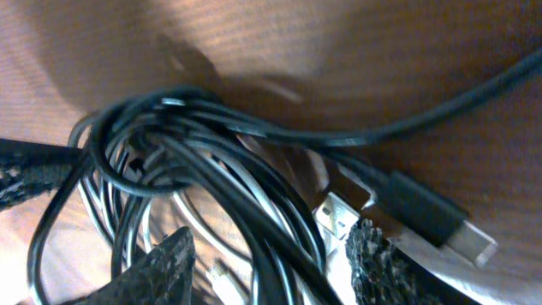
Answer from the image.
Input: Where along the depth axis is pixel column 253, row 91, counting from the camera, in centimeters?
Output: Its depth is about 10 cm.
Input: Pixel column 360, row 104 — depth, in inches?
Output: Roughly 3 in from the viewpoint.
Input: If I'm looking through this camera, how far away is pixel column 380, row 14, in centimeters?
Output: 7 cm from the camera.
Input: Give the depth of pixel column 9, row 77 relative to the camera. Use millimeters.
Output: The camera is 206 mm from pixel column 9, row 77.
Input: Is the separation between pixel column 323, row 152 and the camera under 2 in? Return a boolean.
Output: False
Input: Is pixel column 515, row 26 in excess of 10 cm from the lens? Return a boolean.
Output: False
